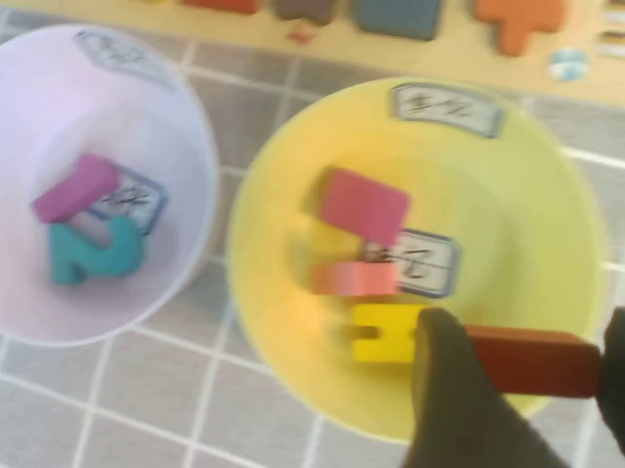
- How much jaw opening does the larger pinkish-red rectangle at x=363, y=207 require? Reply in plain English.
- The larger pinkish-red rectangle at x=363, y=207 measures 2.2 centimetres across.
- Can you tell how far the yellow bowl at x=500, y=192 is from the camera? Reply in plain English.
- From where the picture was taken, the yellow bowl at x=500, y=192 is about 22.7 centimetres away.
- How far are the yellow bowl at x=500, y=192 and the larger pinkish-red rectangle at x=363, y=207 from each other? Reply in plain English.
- The larger pinkish-red rectangle at x=363, y=207 lies at a distance from the yellow bowl at x=500, y=192 of about 5.2 centimetres.
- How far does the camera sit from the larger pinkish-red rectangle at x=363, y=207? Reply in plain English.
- From where the picture was taken, the larger pinkish-red rectangle at x=363, y=207 is about 23.0 centimetres away.
